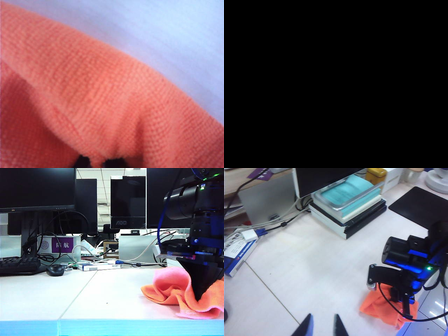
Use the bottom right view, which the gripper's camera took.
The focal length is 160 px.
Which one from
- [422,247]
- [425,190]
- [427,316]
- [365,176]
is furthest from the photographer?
[427,316]

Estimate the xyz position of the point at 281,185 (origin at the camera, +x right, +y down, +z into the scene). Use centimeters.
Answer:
(-21.4, -25.0, 59.4)

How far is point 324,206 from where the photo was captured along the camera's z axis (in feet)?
2.079

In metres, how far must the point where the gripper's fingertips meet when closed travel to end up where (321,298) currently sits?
0.394

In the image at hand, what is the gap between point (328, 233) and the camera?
0.649 m

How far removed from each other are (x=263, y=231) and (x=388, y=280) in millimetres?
463

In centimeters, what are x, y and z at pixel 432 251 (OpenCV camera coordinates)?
(16.7, -0.1, 28.4)

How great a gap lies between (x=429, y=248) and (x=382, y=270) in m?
0.142

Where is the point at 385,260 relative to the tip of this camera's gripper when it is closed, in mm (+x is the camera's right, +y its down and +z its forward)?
(105, -20, 233)

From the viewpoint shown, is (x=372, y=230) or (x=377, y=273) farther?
(x=372, y=230)

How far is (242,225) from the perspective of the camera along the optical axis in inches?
24.01

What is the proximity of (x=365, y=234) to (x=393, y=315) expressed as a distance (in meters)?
0.344

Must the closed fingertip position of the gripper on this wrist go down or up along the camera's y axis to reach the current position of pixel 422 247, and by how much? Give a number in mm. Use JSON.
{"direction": "up", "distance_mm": 46}

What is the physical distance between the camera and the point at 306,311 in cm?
44.7

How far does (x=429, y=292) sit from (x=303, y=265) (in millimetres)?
1238

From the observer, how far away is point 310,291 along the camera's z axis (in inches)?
19.00

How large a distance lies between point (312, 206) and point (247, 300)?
42.3 centimetres

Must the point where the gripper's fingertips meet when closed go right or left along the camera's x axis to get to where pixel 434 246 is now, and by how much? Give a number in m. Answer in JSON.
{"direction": "right", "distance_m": 0.175}

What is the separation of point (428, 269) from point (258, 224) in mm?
572

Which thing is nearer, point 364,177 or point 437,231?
point 437,231

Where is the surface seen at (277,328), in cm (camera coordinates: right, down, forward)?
(-15.9, 19.8, 41.4)

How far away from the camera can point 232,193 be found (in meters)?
0.554

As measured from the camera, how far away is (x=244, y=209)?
0.606 m

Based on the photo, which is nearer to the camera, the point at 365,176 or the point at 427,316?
the point at 365,176

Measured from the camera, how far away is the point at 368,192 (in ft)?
2.217

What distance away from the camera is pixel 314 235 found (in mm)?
633

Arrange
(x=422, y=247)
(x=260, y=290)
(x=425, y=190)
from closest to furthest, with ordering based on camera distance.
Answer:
(x=422, y=247), (x=260, y=290), (x=425, y=190)
